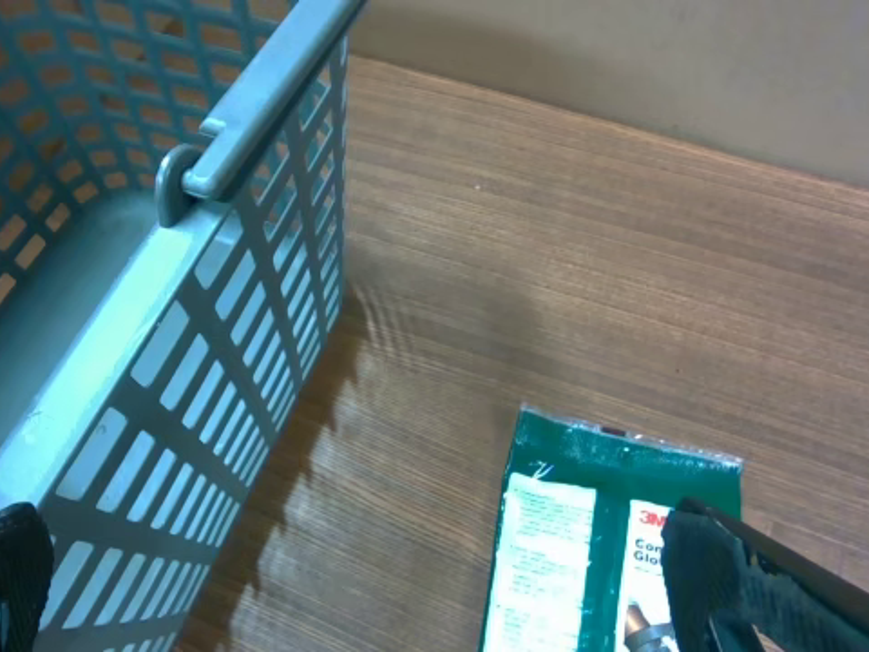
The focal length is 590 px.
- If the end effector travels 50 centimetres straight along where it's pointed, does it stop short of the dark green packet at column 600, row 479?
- no
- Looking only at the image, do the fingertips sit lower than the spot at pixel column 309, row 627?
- no
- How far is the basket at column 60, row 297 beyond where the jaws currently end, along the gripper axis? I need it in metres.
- about 0.336 metres
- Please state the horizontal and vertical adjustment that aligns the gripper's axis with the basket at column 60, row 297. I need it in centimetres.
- left 22.5 centimetres, down 10.2 centimetres
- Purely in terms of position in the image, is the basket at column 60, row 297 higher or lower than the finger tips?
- higher
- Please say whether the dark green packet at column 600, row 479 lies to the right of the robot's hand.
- yes
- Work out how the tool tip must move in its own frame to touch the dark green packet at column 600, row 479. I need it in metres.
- right 0.152 metres, down 0.174 metres, forward 0.218 metres
